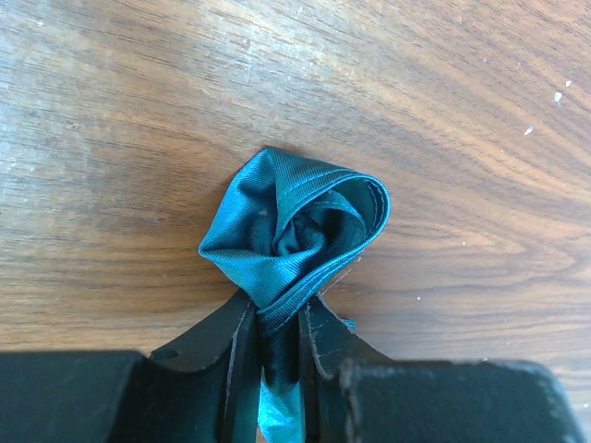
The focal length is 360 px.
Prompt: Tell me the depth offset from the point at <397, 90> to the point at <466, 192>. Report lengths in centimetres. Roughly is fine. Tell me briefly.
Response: Just about 4 centimetres.

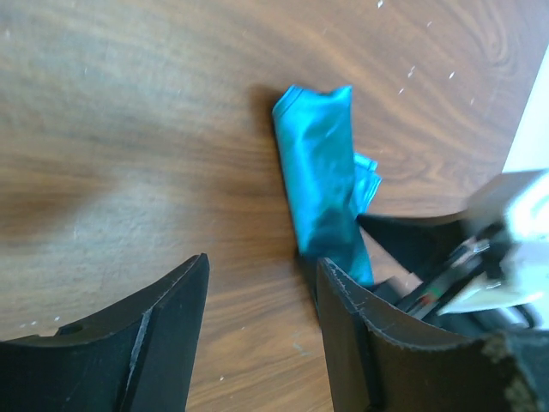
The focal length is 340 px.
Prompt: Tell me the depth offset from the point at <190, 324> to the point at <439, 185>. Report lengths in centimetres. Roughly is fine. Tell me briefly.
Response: Just about 34 centimetres.

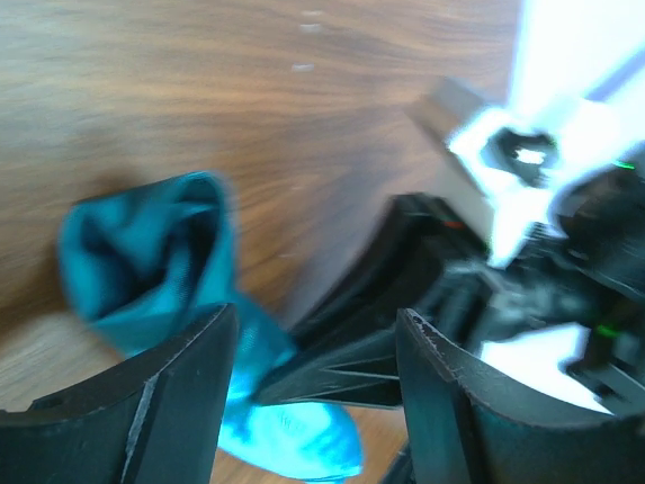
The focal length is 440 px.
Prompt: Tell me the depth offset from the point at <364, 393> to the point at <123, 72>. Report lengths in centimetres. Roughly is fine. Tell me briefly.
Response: Just about -8 centimetres.

